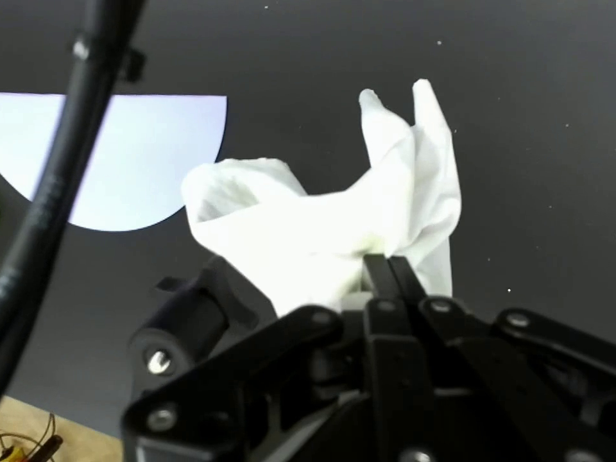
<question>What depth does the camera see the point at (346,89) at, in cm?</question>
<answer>Roughly 34.3 cm</answer>
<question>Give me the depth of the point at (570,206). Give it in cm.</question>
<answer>Roughly 33.8 cm</answer>
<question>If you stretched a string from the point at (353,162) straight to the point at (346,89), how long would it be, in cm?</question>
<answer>Roughly 5.4 cm</answer>
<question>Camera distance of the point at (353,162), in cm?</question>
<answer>Roughly 36.2 cm</answer>
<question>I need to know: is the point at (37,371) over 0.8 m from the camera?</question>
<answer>Nope</answer>
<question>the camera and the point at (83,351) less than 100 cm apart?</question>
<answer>Yep</answer>
